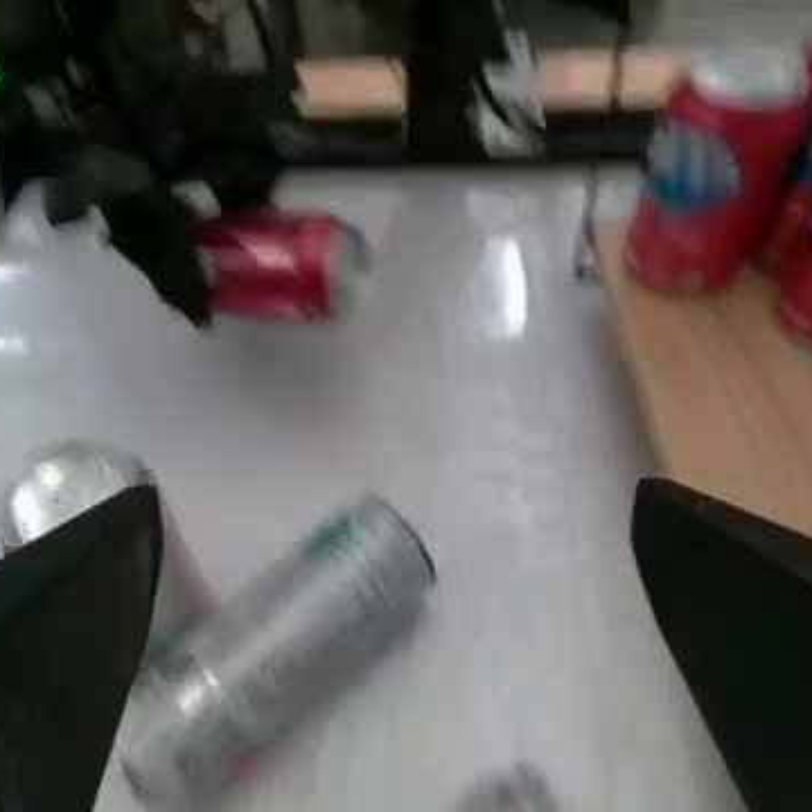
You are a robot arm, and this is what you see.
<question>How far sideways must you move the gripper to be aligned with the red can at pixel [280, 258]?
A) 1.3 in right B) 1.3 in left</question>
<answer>B</answer>
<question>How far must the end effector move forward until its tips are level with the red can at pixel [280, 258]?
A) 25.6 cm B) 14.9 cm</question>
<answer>A</answer>
